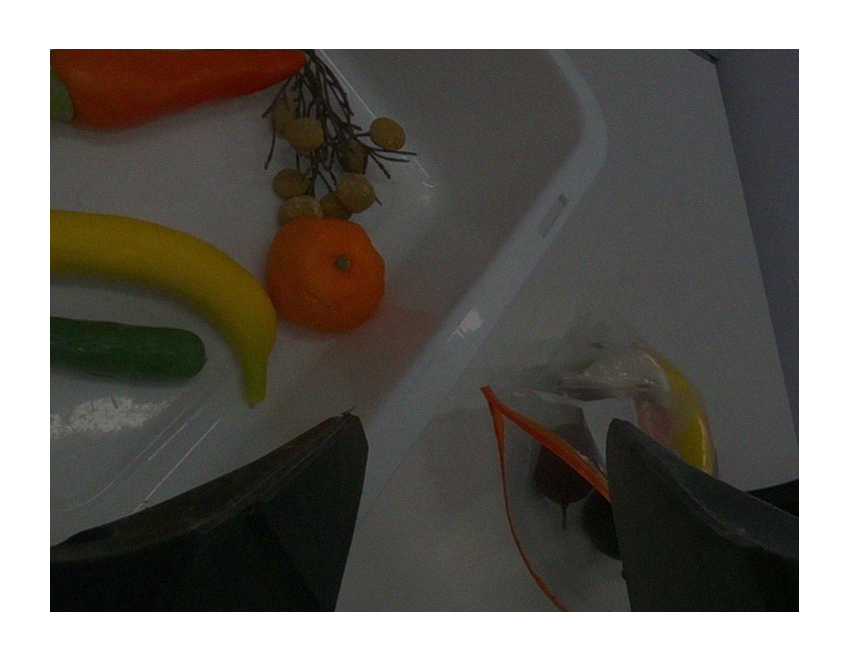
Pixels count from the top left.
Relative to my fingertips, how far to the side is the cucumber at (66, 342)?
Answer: Left 20.5 cm
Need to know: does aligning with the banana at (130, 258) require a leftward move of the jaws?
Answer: Yes
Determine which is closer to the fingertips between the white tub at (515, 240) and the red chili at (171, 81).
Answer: The white tub
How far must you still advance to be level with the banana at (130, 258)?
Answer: Approx. 14.2 cm
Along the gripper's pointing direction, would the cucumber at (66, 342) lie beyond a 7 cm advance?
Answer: Yes
